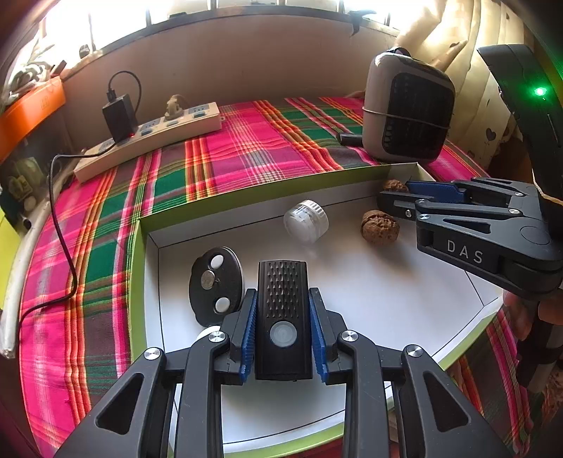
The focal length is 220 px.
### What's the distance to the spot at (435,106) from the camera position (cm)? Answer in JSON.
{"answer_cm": 15.8}

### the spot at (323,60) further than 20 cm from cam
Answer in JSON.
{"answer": true}

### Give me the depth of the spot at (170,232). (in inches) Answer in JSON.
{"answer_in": 5.5}

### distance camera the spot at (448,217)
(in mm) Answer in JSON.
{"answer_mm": 82}

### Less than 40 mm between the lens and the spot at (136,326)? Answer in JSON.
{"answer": false}

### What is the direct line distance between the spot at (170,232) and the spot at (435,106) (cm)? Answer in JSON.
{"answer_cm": 28.3}

